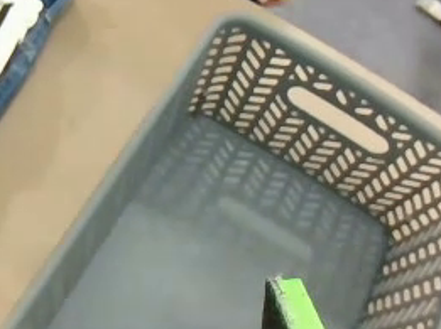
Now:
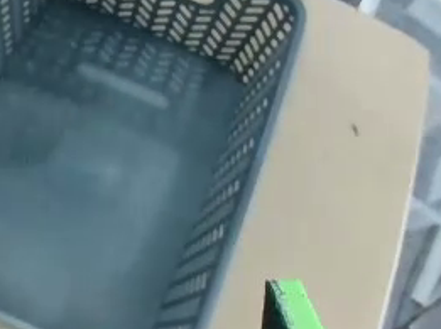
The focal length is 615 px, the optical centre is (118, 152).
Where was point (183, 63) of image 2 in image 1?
[331, 208]
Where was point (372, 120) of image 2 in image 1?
out of view
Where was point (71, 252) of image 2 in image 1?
out of view
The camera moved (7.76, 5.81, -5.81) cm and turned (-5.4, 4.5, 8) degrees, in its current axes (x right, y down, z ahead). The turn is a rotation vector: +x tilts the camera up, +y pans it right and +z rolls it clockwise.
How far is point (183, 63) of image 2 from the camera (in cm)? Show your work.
In image 1: (331, 208)
Lens distortion: too large to triangulate
Estimated depth ~ 55.0 cm
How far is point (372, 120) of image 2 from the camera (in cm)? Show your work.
In image 1: out of view, so can't triangulate
Estimated depth ~ 56.3 cm
